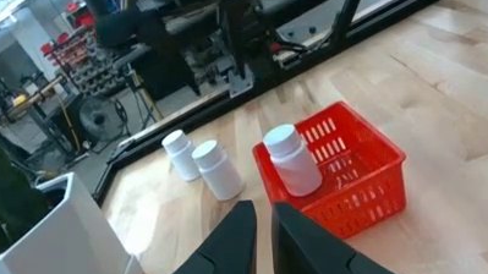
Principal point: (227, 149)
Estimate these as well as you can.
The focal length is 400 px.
**What is the 3D position of the bottle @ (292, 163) relative to the camera, given as x, y, z in mm with axes x right, y down, z forward?**
[67, 14, 402]

